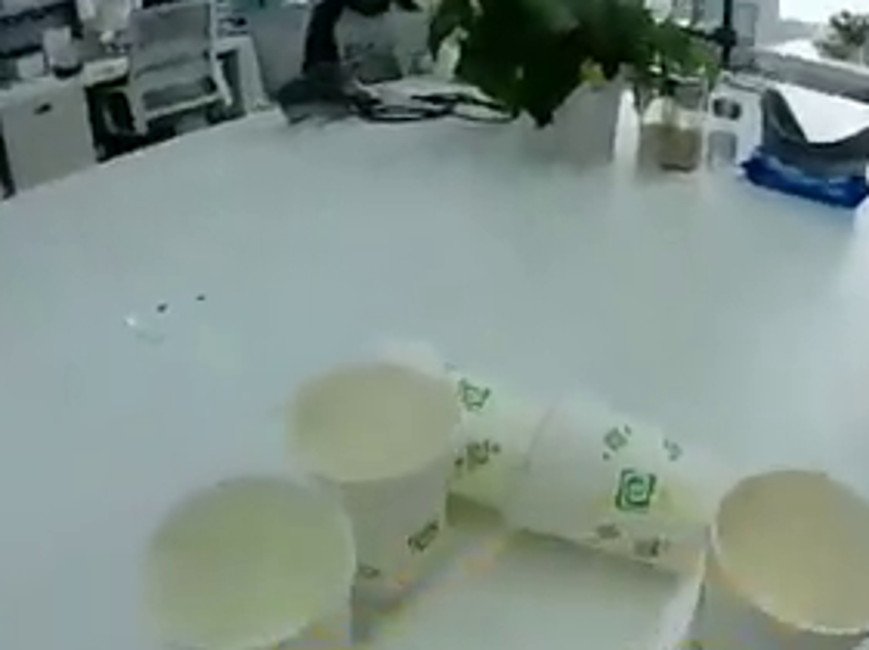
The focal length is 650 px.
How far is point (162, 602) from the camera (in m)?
0.174
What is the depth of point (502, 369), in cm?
42.5
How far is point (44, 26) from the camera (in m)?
3.707
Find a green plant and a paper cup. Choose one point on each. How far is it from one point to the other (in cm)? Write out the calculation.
Green plant: at (539, 26), depth ≈ 69.2 cm
Paper cup: at (366, 422), depth ≈ 25.5 cm
Difference in the image plane ≈ 44.3 cm
Depth difference = 69.2 - 25.5 = 43.7 cm
Total distance = sqrt(difference in the image plane^2 + depth difference^2) = sqrt(44.3^2 + 43.7^2) = 62.2 cm
